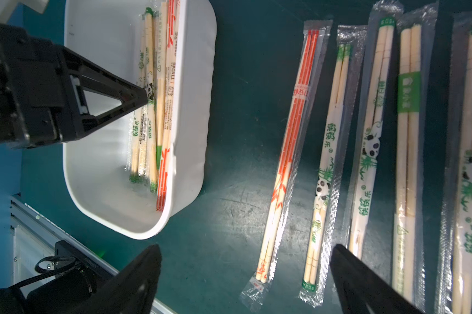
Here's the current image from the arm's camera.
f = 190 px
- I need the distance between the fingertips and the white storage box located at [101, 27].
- Around 27.4cm
